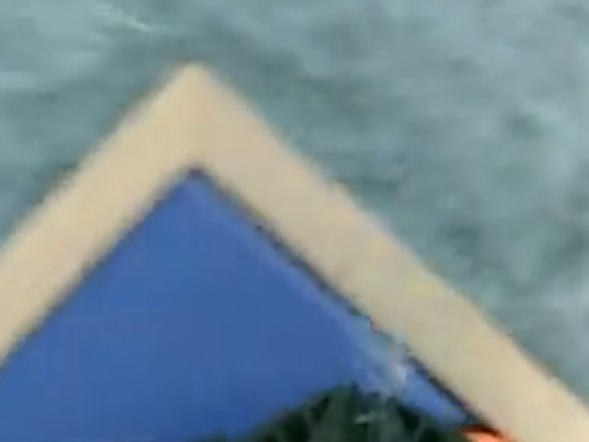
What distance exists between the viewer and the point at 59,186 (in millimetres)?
142

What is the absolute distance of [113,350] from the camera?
0.433 feet

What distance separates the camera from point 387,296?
0.134 metres

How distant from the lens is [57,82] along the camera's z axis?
14.4 centimetres

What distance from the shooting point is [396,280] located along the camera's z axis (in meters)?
0.133

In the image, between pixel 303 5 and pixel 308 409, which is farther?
pixel 303 5

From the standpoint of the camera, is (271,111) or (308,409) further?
(271,111)

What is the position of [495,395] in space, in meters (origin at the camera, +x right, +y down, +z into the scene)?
(0.026, 0.023, 0.131)

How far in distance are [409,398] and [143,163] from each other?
4.6 centimetres

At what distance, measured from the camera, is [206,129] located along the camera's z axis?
0.137 m

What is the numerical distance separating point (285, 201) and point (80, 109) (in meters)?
0.032

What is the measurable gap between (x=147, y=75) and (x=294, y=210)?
29 millimetres

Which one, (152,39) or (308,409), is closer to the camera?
(308,409)

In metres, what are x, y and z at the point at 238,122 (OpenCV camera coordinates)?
(-0.007, -0.013, 0.137)

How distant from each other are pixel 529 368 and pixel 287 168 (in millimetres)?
41

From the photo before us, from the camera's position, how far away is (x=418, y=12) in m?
0.145

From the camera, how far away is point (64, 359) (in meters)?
0.132

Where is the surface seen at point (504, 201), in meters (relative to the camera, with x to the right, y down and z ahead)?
(0.029, -0.003, 0.140)

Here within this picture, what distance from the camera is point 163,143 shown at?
0.448 feet

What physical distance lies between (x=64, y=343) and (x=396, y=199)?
0.047 meters
